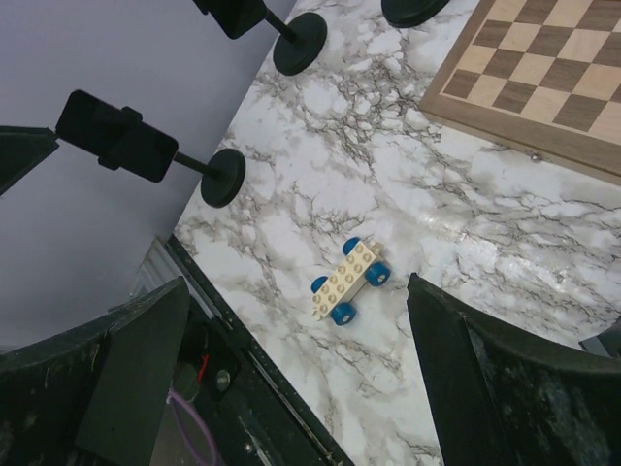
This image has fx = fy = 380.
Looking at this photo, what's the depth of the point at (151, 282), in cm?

Approximately 77.4 centimetres

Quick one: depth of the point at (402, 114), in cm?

Approximately 48.6 centimetres

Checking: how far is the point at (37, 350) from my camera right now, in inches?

Approximately 3.2 inches

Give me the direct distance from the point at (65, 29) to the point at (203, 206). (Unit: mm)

Approximately 341 millimetres

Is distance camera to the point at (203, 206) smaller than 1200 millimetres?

Yes

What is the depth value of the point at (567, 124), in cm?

Approximately 33.6 centimetres

